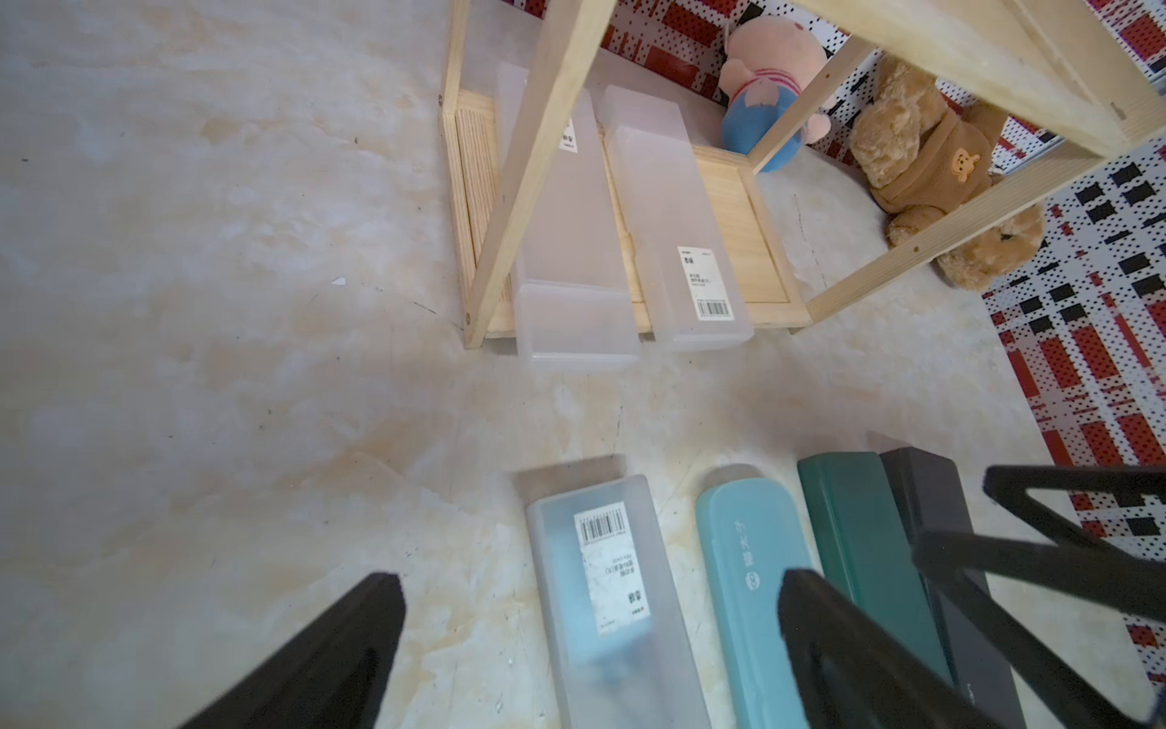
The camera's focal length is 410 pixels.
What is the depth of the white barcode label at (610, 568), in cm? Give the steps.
Real size ≈ 3.0 cm
Edges: (585, 574), (637, 562)
Size in the image = √((637 - 585)² + (574 - 562)²) = 53 px
Distance from the camera = focal length · real size / size in the image = 410 · 3.0 / 53 = 23.2 cm
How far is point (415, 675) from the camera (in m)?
0.189
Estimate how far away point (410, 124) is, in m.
0.296
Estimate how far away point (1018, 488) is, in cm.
20.6
